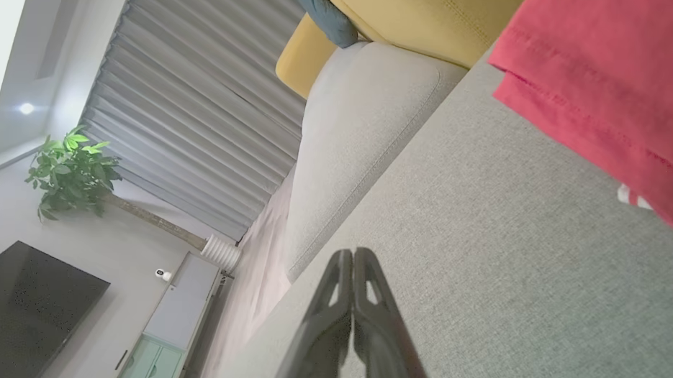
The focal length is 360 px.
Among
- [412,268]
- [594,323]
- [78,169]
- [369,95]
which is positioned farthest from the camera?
[78,169]

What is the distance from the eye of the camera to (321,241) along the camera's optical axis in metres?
0.709

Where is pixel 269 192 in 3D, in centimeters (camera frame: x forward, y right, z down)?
(422.0, -78.3, 5.4)

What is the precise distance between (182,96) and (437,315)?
13.244 ft

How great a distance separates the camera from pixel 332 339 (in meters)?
0.070

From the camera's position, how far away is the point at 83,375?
87.12 inches

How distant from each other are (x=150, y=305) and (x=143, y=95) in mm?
2118

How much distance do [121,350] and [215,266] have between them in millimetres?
1032

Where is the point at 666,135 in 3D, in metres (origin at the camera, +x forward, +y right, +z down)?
(0.113, 0.110, -0.018)

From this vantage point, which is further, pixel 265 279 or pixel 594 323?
pixel 265 279

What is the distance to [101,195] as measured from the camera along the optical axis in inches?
131.71

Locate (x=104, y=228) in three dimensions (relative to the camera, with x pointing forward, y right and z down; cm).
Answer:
(330.1, -214.1, 37.2)

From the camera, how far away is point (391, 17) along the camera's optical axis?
2.736 feet

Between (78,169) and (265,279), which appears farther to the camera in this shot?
(78,169)

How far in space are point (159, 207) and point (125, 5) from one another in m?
1.991

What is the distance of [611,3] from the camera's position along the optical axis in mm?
136

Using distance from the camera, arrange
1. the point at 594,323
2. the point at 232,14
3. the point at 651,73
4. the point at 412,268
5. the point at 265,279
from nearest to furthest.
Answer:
1. the point at 651,73
2. the point at 594,323
3. the point at 412,268
4. the point at 265,279
5. the point at 232,14

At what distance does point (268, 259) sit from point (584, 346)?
2.491 m

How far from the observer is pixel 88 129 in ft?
12.781

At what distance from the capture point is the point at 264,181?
13.653 feet

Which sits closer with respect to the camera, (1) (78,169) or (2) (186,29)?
(1) (78,169)

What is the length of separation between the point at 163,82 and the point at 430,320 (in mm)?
4085

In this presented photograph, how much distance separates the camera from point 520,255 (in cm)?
19.6
